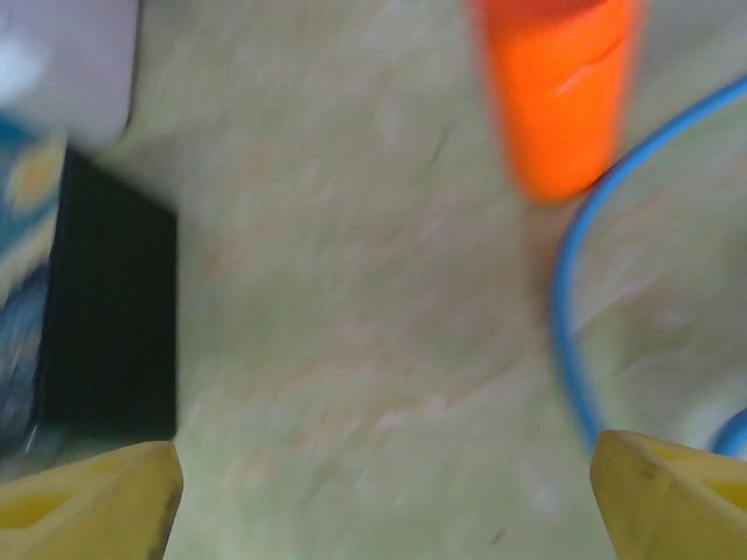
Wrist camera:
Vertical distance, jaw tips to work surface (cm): 12.6
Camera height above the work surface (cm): 22.0
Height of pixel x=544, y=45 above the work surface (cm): 10.3
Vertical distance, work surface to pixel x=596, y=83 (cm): 7.9
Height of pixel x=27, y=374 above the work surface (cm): 8.6
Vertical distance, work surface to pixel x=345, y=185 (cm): 0.0
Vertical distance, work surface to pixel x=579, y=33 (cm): 10.3
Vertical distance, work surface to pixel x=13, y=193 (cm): 8.6
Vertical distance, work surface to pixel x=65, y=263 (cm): 8.0
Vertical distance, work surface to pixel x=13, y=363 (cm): 8.6
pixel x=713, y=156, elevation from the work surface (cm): 0.0
